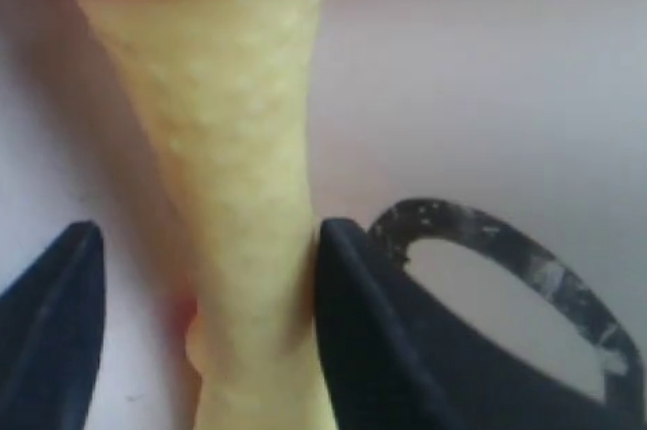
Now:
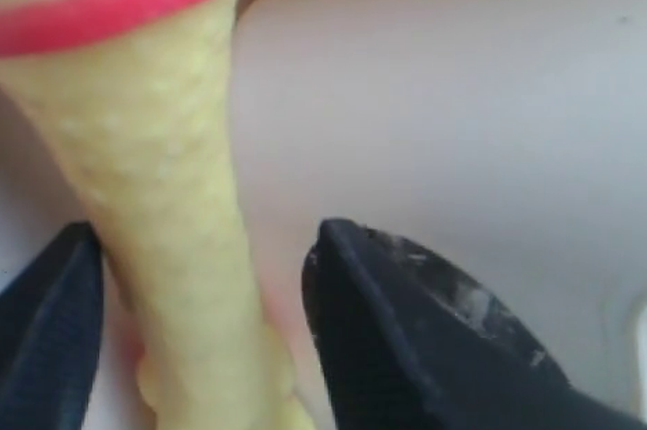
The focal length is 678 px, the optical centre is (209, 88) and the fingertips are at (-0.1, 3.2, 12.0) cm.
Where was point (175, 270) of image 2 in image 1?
[240, 230]
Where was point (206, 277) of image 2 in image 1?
[269, 241]
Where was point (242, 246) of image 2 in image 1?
[306, 214]
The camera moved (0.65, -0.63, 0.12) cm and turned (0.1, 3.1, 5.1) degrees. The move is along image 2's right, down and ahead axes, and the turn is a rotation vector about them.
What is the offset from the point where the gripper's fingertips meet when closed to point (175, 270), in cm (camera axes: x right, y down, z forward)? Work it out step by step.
In image 1: (240, 230)
Lens distortion: small
Without the rotation = (240, 230) rotated by (-0.1, -3.1, -5.1) degrees = (216, 229)
Shift in x = 216 − 175 = 41 px
Pixels from centre = 216 − 209 = 7 px
Depth = (focal length × move right − pixels from centre × move ahead) ÷ shift = (678 × 0.65 − 7 × 0.12) ÷ 41 = (440.7 − 0.84) ÷ 41 = 439.86 ÷ 41 = 10.7 cm
Right of the camera = (x − centre x) × depth ÷ focal length = (175 − 209) × 10.7 ÷ 678 = -0.5 cm
Down from the camera = (y − centre y) × depth ÷ focal length = (270 − 88) × 10.7 ÷ 678 = 2.9 cm
From the fingertips = (right, down, depth) − fingertips = (-0.5, 2.9, 10.7) − (-0.1, 3.2, 12.0) = (-0.4, -0.3, -1.3) cm
Between the fingers? yes
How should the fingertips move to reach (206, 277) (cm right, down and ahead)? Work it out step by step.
In image 1: (269, 241)
Lens distortion: small
Without the rotation = (269, 241) rotated by (-0.1, -3.1, -5.1) degrees = (246, 237)
Shift in x = 246 − 206 = 40 px
Pixels from centre = 246 − 209 = 37 px
Depth = (focal length × move right − pixels from centre × move ahead) ÷ shift = (678 × 0.65 − 37 × 0.12) ÷ 40 = (440.7 − 4.44) ÷ 40 = 436.26 ÷ 40 = 10.9 cm
Right of the camera = (x − centre x) × depth ÷ focal length = (206 − 209) × 10.9 ÷ 678 = 0.0 cm
Down from the camera = (y − centre y) × depth ÷ focal length = (277 − 88) × 10.9 ÷ 678 = 3.0 cm
From the fingertips = (right, down, depth) − fingertips = (0.0, 3.0, 10.9) − (-0.1, 3.2, 12.0) = (0.1, -0.2, -1.1) cm
Between the fingers? yes
